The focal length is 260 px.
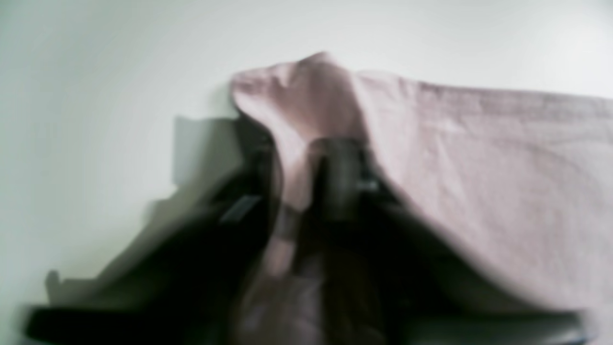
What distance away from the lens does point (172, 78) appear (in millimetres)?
114

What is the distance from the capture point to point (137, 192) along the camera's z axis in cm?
10.6

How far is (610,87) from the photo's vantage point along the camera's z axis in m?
0.120

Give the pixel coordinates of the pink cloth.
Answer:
(479, 158)

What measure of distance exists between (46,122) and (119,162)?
37mm

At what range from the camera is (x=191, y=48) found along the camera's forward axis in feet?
0.380

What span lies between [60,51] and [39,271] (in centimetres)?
9.3

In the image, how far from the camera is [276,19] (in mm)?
121

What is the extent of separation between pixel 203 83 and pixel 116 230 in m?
0.071

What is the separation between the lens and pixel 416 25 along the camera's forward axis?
12.4cm

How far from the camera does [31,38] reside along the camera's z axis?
0.112 meters

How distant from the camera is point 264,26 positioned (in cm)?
12.0

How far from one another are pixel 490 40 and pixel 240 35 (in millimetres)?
119

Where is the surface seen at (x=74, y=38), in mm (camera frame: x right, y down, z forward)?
(-105, -60, 112)

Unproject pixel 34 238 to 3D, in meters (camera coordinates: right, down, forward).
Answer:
(-0.110, 0.025, 0.101)
